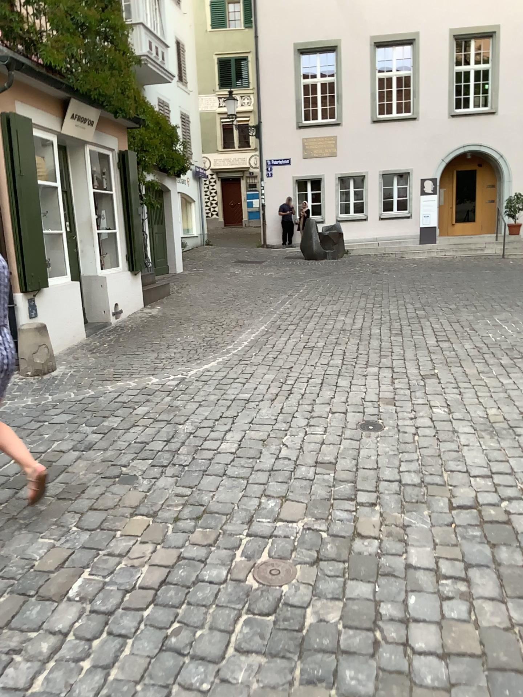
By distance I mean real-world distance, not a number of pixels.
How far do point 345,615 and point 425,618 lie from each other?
0.29 meters

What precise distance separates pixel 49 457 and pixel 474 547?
2.57 m

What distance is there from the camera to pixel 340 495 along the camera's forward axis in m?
3.14

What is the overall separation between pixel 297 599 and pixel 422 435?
184 cm

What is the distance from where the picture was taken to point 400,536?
2729 millimetres

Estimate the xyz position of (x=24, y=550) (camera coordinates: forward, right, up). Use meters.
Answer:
(2.71, -1.11, -0.95)

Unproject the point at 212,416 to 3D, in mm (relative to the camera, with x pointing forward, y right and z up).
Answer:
(4340, -374, -523)

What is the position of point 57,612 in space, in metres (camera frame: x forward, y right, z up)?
(2.28, -0.80, -1.04)

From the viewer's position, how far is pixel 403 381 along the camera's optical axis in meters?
4.96

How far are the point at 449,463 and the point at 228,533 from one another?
144 cm

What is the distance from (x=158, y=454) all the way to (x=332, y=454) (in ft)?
3.64

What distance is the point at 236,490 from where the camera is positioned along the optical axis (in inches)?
127

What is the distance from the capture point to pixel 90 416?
4.40 m

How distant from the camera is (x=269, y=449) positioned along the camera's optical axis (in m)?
3.76

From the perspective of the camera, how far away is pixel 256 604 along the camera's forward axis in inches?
90.6

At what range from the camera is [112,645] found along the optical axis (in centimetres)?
210

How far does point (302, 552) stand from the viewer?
8.66 feet
